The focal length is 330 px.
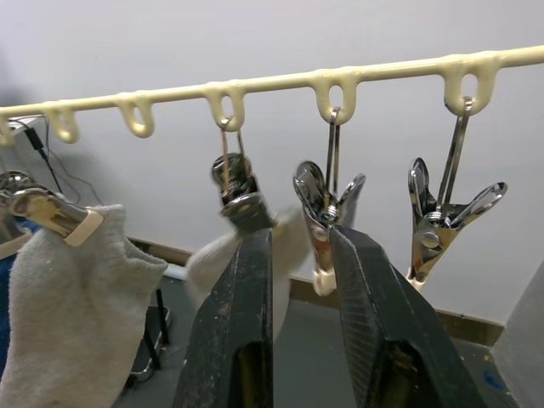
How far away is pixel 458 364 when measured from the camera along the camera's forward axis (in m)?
0.061

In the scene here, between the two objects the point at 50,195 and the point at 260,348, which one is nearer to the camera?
the point at 260,348

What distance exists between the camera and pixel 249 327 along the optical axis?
2.46 inches

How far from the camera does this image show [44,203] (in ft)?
0.519

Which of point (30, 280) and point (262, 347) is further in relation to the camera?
point (30, 280)

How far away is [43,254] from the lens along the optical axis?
0.170 meters

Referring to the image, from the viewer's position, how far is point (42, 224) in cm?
16.3

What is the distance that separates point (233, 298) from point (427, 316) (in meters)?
0.039

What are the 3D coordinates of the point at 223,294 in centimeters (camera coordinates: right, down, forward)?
(-1.1, 2.0, 7.1)

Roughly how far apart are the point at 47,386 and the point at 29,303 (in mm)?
55

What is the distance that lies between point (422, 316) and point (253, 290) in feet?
0.113

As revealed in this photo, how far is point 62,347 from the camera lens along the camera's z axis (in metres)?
0.192

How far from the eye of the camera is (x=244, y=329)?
6.2 centimetres

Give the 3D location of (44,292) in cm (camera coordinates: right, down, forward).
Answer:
(-12.1, 4.8, 17.4)

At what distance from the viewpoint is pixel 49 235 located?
0.170m

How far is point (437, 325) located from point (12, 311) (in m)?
0.196

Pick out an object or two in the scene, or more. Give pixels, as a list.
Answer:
- metal clip (325, 205)

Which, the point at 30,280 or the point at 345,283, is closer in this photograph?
the point at 345,283
